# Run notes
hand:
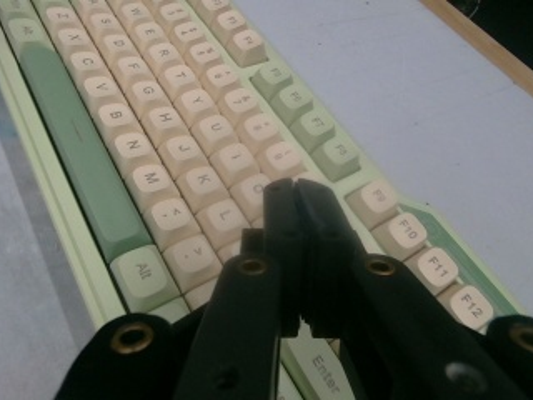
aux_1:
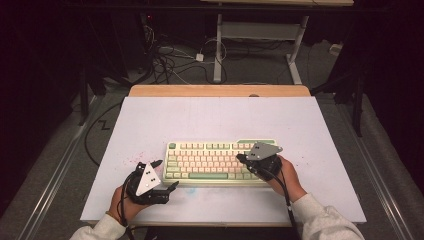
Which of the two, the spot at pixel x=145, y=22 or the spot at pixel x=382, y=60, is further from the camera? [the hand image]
the spot at pixel x=382, y=60
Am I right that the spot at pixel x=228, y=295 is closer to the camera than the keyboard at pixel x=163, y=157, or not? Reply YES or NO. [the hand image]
YES
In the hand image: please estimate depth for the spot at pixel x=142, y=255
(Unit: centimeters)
13.0 cm
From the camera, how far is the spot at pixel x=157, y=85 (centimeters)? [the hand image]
17.7 cm
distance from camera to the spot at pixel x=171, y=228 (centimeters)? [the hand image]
13.7 cm
